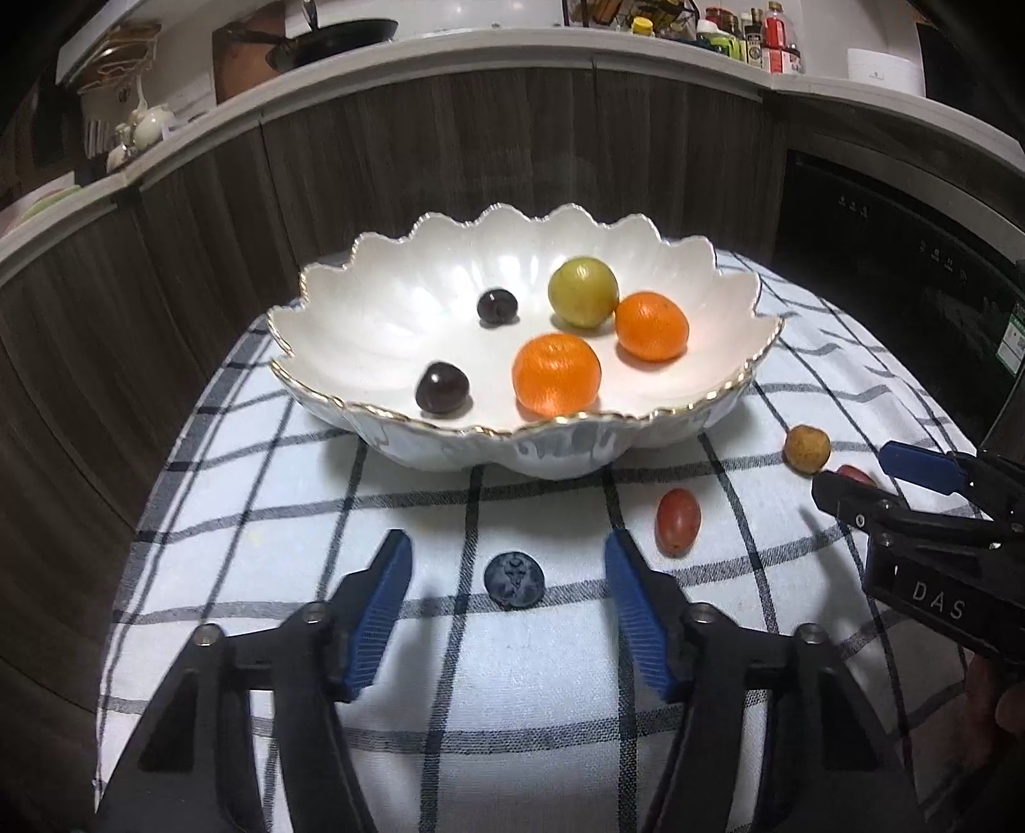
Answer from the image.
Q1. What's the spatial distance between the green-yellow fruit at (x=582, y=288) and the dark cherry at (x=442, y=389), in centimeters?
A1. Estimated: 11.3 cm.

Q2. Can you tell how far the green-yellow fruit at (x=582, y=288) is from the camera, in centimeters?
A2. 23.5 cm from the camera.

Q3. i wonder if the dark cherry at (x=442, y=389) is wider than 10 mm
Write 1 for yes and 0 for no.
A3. 1

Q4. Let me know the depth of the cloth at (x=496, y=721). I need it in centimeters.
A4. 10.6 cm or so.

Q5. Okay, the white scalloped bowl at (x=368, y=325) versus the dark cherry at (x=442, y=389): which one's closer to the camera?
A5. That would be the dark cherry.

